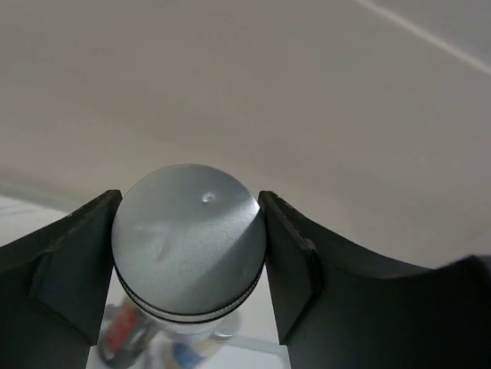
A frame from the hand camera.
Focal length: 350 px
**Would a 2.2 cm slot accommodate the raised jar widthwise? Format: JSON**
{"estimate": false}

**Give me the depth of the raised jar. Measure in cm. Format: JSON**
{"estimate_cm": 12.1}

